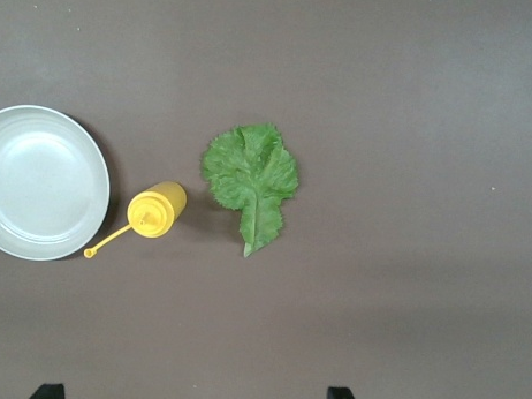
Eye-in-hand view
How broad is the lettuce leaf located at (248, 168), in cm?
10.7 centimeters
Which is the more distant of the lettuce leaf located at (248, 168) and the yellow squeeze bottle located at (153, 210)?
the lettuce leaf
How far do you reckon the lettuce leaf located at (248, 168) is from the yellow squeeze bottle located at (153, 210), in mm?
171 millimeters
